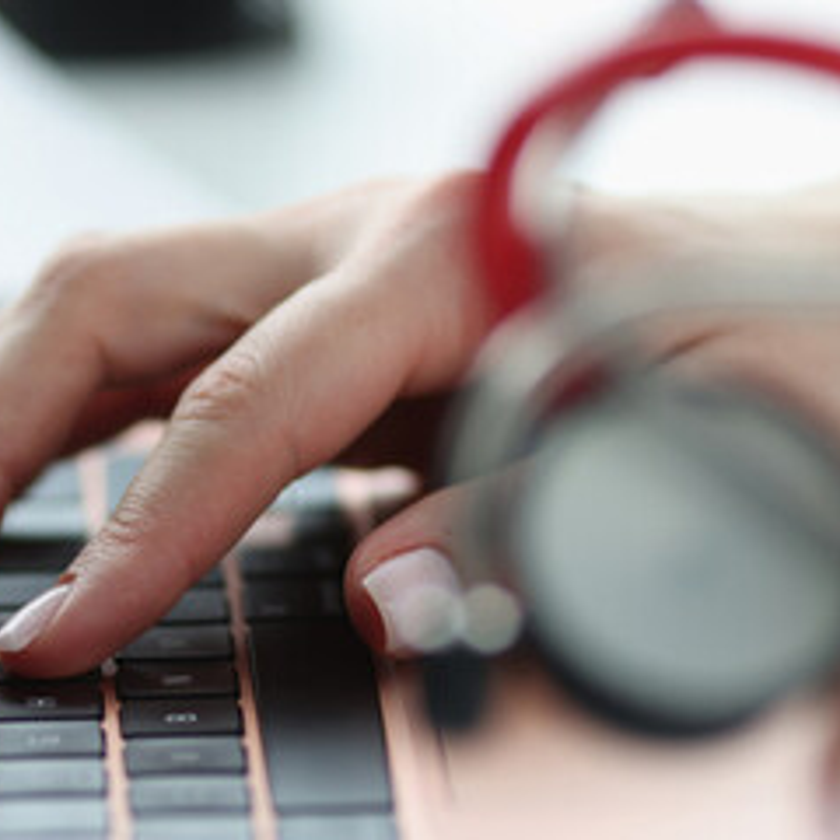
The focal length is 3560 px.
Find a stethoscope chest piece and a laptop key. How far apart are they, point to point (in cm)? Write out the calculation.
Stethoscope chest piece: at (687, 551), depth ≈ 39.9 cm
Laptop key: at (320, 719), depth ≈ 53.2 cm
Gap across the image ≈ 4.7 cm
Depth gap = 53.2 − 39.9 = 13.3 cm
Total distance = √(gap across the image² + depth gap²) = √(4.7² + 13.3²) = 14.1 cm
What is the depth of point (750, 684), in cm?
39.7
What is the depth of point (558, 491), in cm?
40.1
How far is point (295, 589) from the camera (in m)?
0.569
